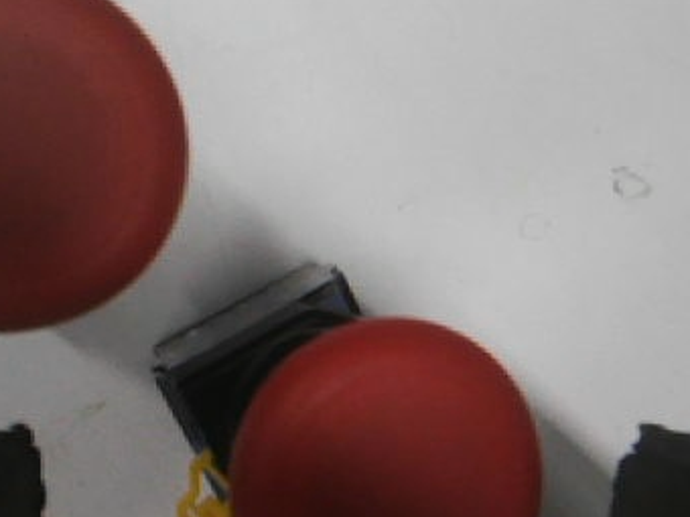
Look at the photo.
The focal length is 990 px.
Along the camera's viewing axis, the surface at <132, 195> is 10.6 centimeters out.
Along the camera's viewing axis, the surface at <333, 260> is 19.0 centimeters out.
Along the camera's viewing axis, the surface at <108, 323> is 18.0 centimeters out.
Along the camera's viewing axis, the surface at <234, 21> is 18.3 centimeters out.
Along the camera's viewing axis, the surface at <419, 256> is 19.5 centimeters out.
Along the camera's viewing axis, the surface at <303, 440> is 11.3 centimeters out.
